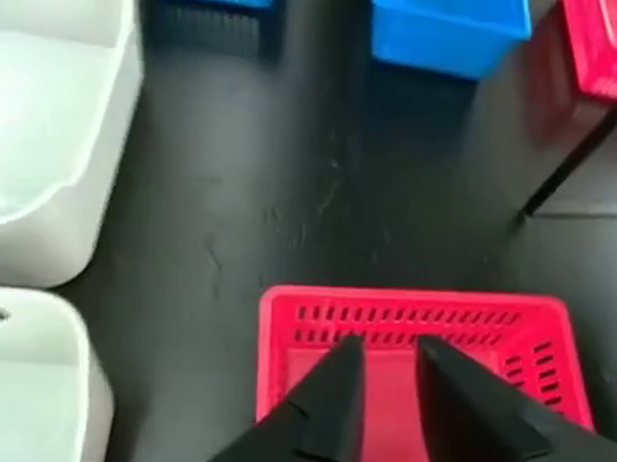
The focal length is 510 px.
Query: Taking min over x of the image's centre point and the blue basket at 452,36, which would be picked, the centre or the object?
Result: the centre
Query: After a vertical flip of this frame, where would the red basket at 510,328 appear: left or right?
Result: right
